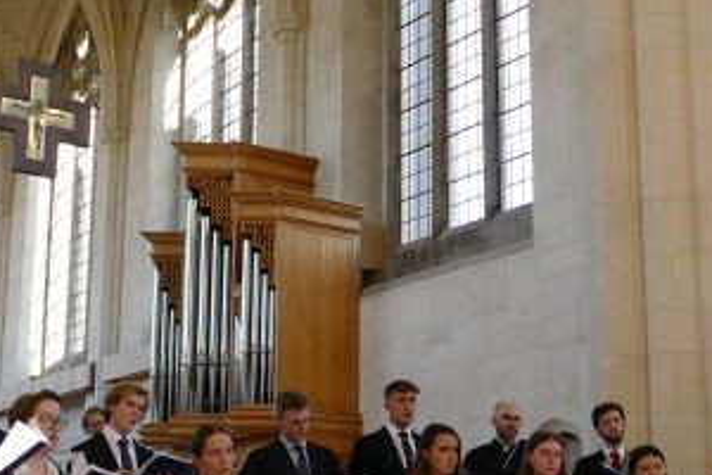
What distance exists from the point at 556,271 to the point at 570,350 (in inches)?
25.1

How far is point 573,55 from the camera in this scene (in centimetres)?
1010

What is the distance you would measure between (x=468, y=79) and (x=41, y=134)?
4.20 meters

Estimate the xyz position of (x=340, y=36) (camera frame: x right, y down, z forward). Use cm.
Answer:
(-16, -210, 1360)

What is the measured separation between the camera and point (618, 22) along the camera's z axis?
903 centimetres

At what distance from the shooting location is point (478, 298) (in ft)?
36.5

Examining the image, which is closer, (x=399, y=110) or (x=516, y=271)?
(x=516, y=271)

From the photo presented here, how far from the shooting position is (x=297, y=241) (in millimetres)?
11414

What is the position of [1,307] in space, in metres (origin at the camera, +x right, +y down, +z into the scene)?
(-5.72, 1.13, 20.59)

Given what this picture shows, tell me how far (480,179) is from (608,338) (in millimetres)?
3794

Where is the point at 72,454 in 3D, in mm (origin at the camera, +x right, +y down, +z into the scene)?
(-1450, 1111, 6495)

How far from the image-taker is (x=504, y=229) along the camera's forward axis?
11.6 meters

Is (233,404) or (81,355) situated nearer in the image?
(233,404)

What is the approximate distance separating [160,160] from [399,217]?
5.40 m

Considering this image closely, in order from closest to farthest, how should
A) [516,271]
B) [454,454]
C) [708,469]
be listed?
[454,454]
[708,469]
[516,271]

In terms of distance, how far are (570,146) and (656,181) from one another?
162 centimetres

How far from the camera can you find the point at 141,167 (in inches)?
699

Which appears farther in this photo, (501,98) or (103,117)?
(103,117)

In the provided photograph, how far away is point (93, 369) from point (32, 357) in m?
3.42

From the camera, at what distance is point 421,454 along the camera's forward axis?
516 cm

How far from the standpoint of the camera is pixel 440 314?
1157 centimetres

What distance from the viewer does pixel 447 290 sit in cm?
1152

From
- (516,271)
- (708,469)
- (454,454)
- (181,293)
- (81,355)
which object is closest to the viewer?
(454,454)
